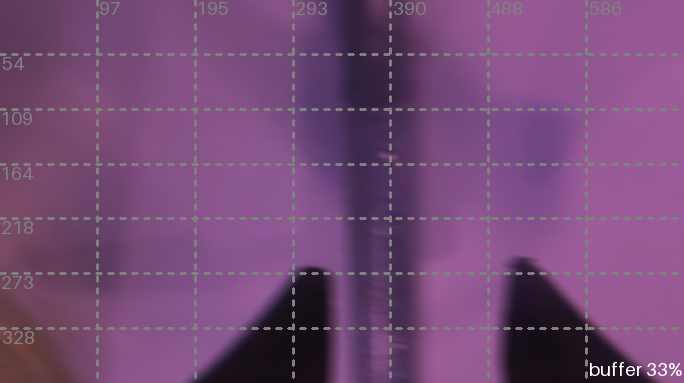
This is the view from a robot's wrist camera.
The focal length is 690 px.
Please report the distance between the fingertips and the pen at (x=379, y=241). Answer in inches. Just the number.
0.8
